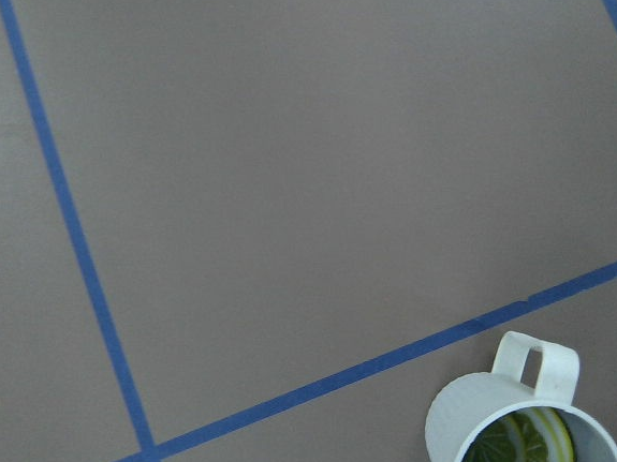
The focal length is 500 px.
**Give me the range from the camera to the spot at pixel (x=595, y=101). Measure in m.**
About 0.334 m

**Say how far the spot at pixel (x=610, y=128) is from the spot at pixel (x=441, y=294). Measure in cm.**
About 16.0 cm

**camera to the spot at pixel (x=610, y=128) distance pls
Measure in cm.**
About 33.2 cm

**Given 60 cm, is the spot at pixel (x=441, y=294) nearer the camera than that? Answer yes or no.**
Yes

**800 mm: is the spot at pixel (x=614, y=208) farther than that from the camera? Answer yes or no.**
No

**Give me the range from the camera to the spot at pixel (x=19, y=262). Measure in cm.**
About 35.2 cm

